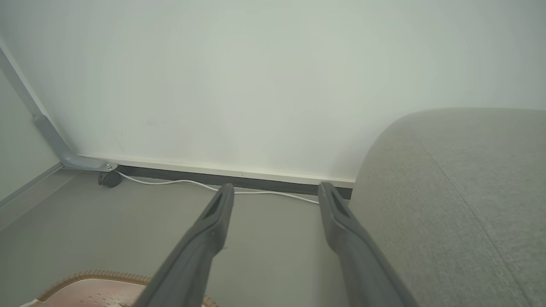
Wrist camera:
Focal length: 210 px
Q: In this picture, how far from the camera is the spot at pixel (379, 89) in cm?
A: Somewhere near 45.6 cm.
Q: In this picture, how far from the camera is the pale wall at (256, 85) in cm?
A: Somewhere near 50.1 cm.
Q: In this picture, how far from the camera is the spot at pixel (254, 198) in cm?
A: Somewhere near 67.0 cm.
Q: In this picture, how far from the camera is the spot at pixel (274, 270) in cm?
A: Somewhere near 48.0 cm.
